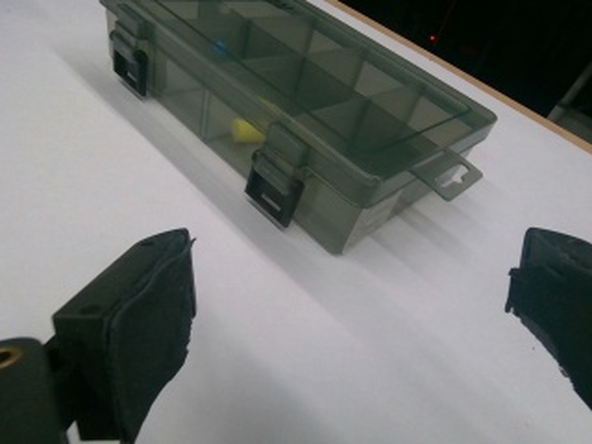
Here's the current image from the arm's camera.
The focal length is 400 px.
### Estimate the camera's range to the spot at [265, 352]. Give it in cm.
That's 13.7 cm.

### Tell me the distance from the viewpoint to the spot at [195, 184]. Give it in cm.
Close to 19.1 cm.

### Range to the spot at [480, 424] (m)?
About 0.136 m from the camera.

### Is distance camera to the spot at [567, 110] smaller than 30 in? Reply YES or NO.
NO

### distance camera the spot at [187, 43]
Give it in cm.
The depth is 19.0 cm.

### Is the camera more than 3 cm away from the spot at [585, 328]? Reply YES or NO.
YES

